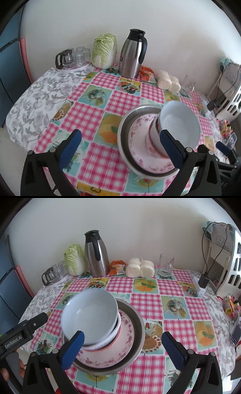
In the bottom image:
which is nearer, the pale blue bowl at x=90, y=315 or the steel basin at x=139, y=318

pale blue bowl

which is nearer, point x=182, y=282 or point x=155, y=346

point x=155, y=346

which is nearer, the pink floral plate at x=128, y=334 or point x=162, y=309

pink floral plate at x=128, y=334

which is nearer, point x=173, y=327 or point x=180, y=272

point x=173, y=327

What is the distance between the steel basin at x=139, y=318 and the pink floral plate at x=128, y=334, measured point to point? Measure in centimetres.

5.0

For this image, determine the depth of point x=79, y=247. Measure in centimetres.

44.2

